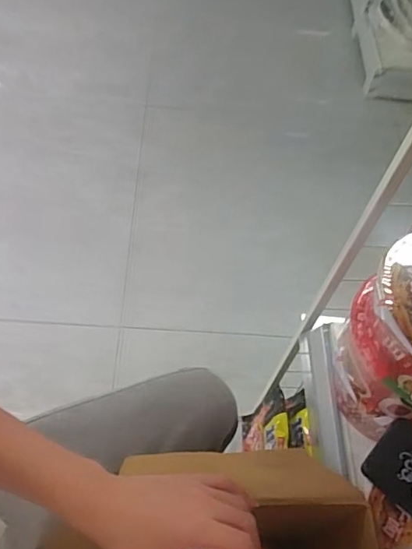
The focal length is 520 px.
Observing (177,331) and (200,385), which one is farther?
(177,331)

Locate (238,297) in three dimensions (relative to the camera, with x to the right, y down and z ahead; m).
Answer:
(0.081, 0.063, 1.327)

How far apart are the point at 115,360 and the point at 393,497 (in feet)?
2.571

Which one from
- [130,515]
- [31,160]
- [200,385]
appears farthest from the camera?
[31,160]

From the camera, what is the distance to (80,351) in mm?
1173

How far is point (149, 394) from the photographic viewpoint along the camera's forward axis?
56.5cm

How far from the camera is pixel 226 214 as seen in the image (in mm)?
1519

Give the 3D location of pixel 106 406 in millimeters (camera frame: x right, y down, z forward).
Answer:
(-110, 146, 552)

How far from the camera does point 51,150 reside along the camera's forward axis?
163.7cm

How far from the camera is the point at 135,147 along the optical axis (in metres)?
1.594

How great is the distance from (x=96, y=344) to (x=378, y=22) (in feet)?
4.750

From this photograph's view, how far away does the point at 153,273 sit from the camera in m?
1.337

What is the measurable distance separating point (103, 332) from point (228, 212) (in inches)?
21.44

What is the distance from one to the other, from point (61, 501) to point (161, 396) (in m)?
0.212

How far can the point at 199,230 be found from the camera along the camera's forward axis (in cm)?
145.8

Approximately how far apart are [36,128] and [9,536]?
58.62 inches

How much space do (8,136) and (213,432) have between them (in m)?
1.432

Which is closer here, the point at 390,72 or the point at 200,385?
the point at 200,385

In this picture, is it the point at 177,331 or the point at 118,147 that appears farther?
the point at 118,147

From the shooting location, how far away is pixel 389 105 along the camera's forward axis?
1870 mm

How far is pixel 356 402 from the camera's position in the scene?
555 mm

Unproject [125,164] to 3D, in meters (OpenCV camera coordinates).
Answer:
(-0.245, -0.323, 1.562)

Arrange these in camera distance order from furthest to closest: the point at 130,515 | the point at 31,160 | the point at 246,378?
the point at 31,160, the point at 246,378, the point at 130,515
